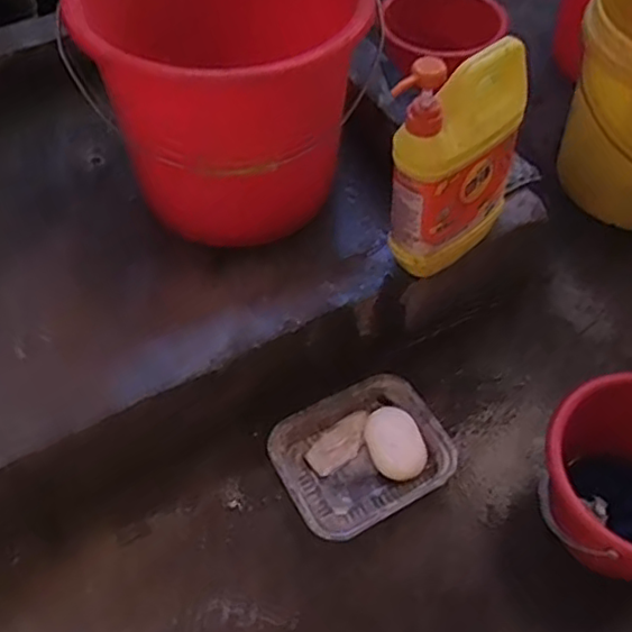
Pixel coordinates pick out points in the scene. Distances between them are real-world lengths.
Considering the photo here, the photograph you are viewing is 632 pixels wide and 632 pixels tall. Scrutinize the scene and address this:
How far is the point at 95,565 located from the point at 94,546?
0.064 feet

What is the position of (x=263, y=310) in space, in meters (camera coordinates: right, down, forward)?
(-0.057, -0.006, 0.788)

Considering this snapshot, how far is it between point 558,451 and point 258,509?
311 millimetres

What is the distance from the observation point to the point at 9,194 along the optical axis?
3.539ft

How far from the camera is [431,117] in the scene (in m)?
0.652

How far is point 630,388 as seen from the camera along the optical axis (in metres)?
0.673

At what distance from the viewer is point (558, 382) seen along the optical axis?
0.892 meters

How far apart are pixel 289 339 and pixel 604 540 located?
0.358 metres

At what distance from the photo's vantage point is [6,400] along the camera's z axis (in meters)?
0.731

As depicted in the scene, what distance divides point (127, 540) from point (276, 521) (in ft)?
0.504

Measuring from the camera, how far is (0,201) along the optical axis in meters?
1.068

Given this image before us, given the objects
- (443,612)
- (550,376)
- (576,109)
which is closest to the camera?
(443,612)

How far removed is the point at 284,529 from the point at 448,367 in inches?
11.46

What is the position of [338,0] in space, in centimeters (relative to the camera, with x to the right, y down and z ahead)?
(2.5, -35.4, 82.1)

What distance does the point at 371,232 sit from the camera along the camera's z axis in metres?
1.011

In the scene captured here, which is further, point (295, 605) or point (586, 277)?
point (586, 277)

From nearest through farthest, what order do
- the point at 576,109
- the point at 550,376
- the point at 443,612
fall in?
the point at 443,612
the point at 550,376
the point at 576,109

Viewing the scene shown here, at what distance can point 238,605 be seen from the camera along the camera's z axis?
0.717 meters

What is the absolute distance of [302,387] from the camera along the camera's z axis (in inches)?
32.12

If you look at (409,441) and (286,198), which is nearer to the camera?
(409,441)

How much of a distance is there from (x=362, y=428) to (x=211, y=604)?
247mm

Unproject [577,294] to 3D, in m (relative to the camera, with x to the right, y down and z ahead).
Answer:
(0.344, -0.028, 0.943)

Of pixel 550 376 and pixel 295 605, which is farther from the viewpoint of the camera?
pixel 550 376
